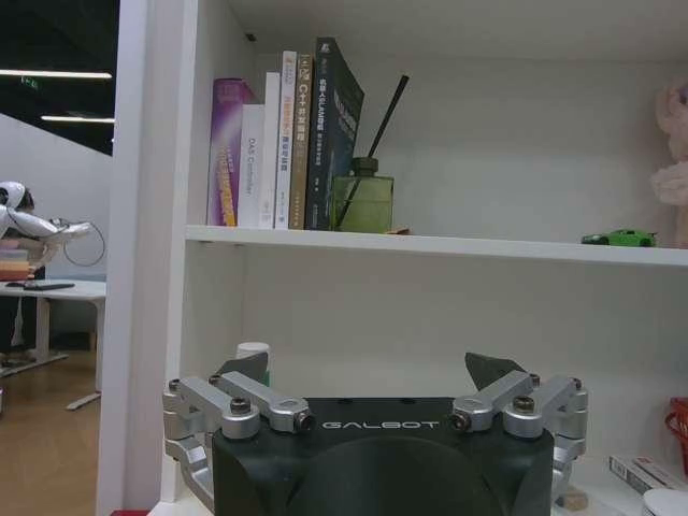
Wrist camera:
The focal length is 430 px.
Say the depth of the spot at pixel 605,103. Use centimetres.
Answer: 70.3
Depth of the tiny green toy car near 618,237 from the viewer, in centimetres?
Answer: 50.6
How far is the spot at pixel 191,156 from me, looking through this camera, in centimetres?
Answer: 51.7
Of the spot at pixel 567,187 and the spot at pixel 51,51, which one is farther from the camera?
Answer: spot at pixel 51,51
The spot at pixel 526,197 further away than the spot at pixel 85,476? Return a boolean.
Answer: False
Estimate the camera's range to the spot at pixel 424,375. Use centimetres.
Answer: 72.9
